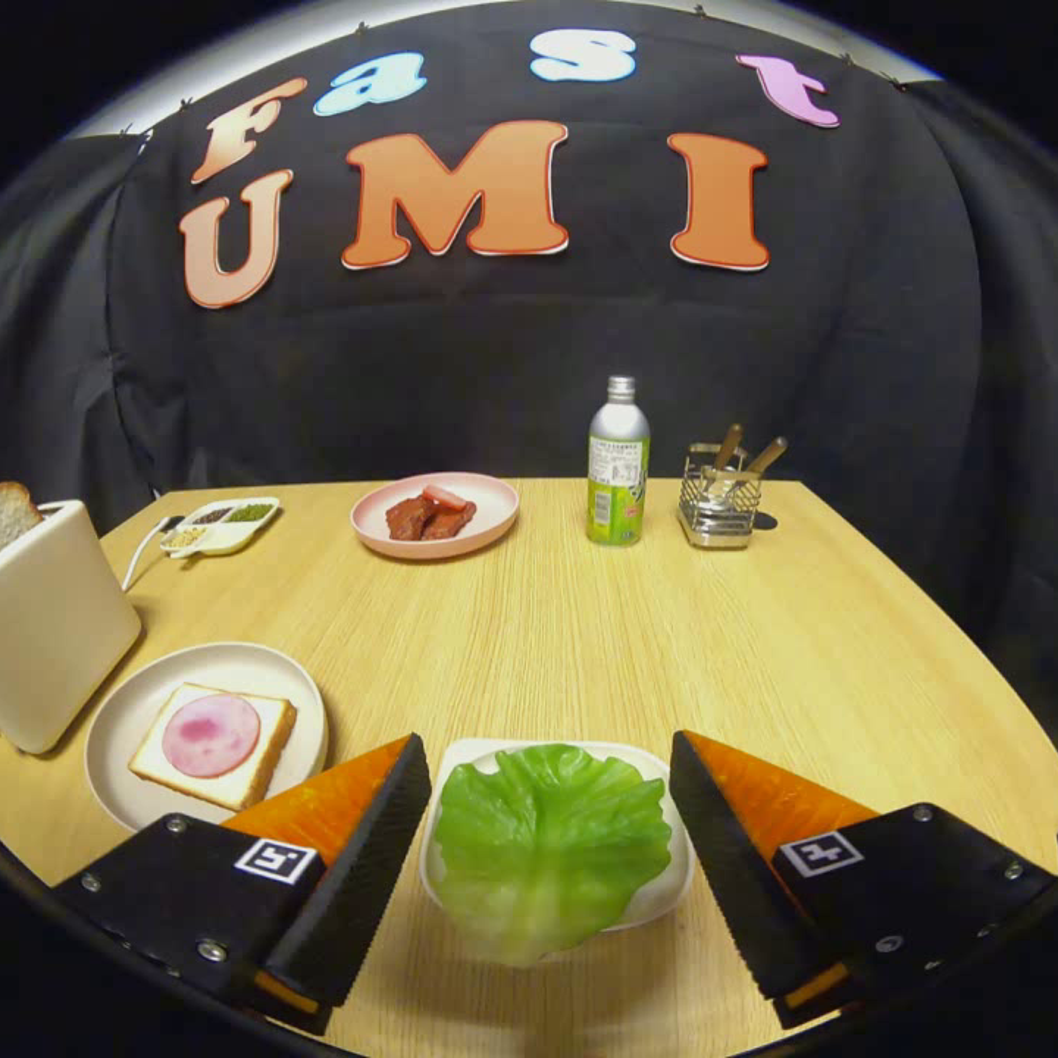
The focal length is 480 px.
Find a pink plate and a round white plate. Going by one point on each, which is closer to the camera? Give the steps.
Pink plate: at (494, 497), depth: about 59.2 cm
Round white plate: at (232, 666), depth: about 30.0 cm
Comparison: 30.0 < 59.2
Closer to the camera: round white plate
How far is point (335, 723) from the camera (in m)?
0.279
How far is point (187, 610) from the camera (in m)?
0.390
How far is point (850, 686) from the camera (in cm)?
29.4
